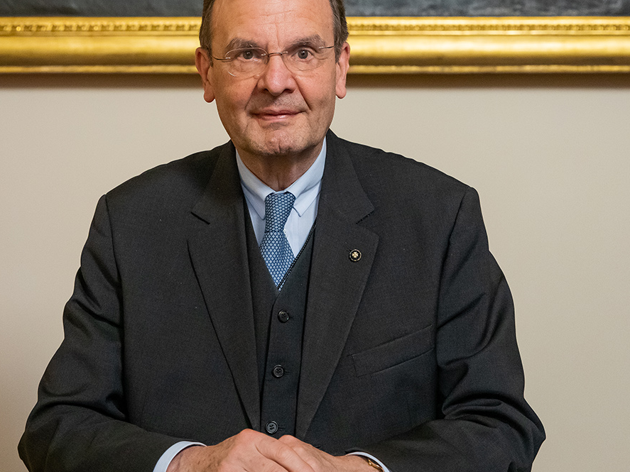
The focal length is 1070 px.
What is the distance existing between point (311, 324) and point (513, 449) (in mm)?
459

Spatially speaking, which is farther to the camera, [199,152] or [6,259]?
[6,259]

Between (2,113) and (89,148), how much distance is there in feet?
1.00

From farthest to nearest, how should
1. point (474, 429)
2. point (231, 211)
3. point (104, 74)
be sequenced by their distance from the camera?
point (104, 74) → point (231, 211) → point (474, 429)

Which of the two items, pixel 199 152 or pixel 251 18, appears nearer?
pixel 251 18

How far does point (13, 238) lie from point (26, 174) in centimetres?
21

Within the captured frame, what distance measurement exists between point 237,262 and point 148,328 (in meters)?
0.23

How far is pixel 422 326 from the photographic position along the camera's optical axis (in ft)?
7.17

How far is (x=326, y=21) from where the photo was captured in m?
2.27

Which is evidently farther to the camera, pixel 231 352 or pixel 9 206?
pixel 9 206

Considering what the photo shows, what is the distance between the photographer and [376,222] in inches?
90.5

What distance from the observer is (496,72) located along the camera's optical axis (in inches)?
132

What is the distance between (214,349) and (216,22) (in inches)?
27.3

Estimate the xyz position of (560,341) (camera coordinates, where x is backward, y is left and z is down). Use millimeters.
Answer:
(-3505, -793, 340)

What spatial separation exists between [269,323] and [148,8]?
1519mm

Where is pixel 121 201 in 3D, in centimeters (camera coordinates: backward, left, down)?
(-234, 43, -8)

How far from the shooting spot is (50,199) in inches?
136

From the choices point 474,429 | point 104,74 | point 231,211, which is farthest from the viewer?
point 104,74

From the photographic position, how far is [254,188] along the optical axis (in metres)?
2.36

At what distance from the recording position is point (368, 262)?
222 cm

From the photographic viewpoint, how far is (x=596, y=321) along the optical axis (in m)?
3.50

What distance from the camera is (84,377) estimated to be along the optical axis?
2.15 metres

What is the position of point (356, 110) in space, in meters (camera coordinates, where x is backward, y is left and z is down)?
(-3.42, -0.13, -0.40)
